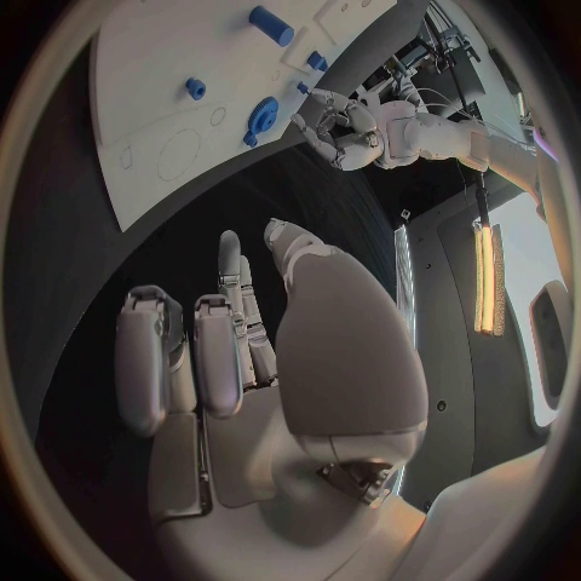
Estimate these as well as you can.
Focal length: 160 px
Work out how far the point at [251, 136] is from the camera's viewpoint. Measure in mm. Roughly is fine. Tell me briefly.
Approximately 228 mm.
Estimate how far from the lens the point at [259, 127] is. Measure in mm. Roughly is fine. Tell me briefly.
I'd estimate 225 mm.
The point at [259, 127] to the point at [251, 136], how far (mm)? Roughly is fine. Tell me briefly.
About 19 mm, straight-line.
